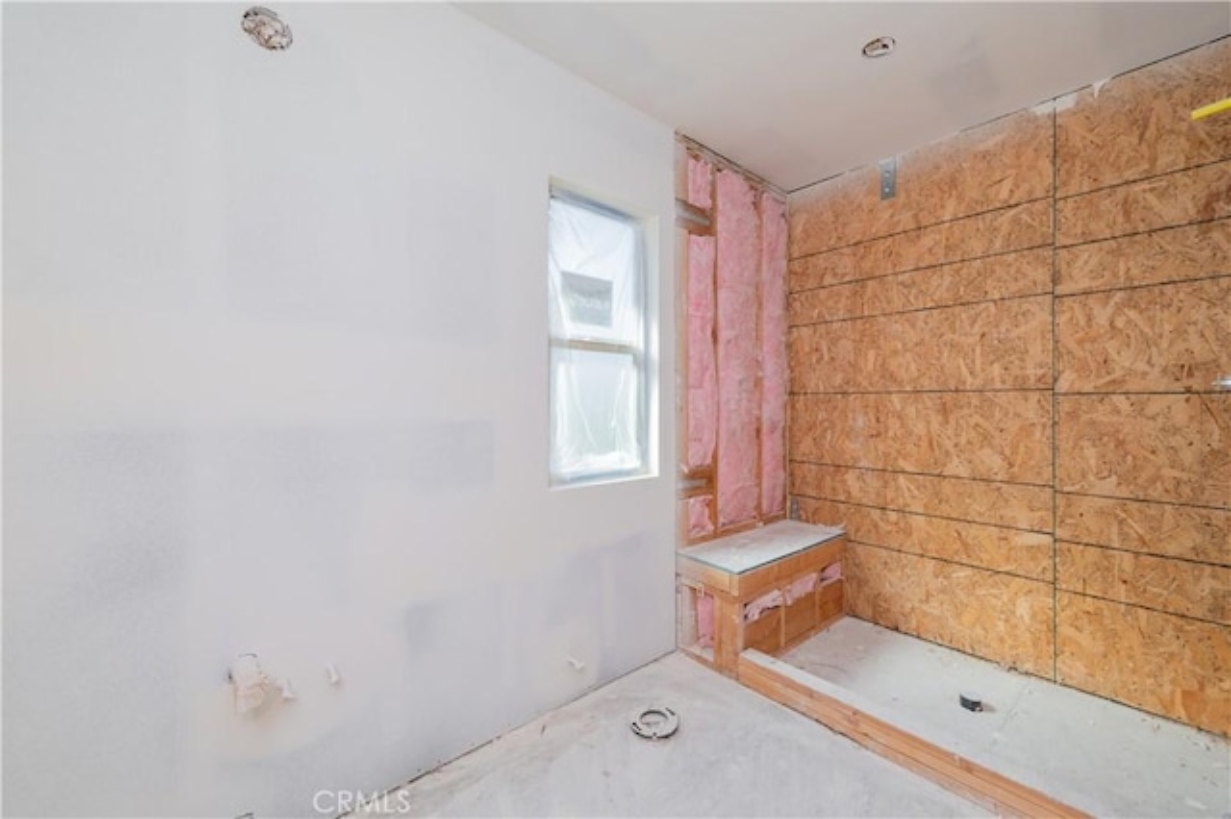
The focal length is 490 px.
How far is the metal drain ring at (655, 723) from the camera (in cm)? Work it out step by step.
Edge pixels: (629, 723), (680, 723)
Physical size ≈ 20.2 cm
Size in pixels = 680 - 629 = 51 px
Distance = focal length · physical size / size in pixels = 490 · 20.2 / 51 = 194.1 cm
